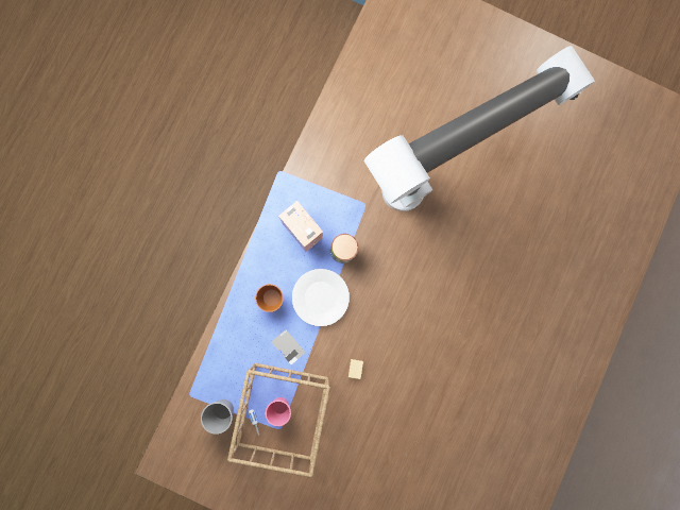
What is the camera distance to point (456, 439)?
1.412 meters

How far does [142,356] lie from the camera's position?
7.409 feet

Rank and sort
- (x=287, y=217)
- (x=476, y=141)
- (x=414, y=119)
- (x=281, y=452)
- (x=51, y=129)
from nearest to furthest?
(x=476, y=141), (x=287, y=217), (x=281, y=452), (x=414, y=119), (x=51, y=129)

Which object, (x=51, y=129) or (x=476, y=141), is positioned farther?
(x=51, y=129)

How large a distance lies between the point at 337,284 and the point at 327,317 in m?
0.097

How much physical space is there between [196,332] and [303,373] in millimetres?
1042

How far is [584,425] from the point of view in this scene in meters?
1.429

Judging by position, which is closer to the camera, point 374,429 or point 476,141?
point 476,141

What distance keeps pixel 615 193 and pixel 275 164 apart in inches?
56.81

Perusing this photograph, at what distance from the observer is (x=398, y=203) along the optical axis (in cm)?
142.5

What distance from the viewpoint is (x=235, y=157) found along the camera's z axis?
7.718 feet

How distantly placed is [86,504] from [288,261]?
163.6cm

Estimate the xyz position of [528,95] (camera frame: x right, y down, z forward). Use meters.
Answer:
(0.415, -0.352, 1.099)

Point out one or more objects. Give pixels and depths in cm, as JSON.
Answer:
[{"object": "box", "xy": [301, 226], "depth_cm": 128.6}, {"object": "plate", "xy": [320, 296], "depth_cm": 142.2}, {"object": "cup", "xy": [278, 412], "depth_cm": 139.1}]

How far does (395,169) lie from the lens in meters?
0.945

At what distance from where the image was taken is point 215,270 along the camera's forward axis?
2305mm

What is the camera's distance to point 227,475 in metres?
1.376

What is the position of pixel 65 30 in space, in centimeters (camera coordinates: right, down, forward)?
(-130.0, -106.4, 236.5)
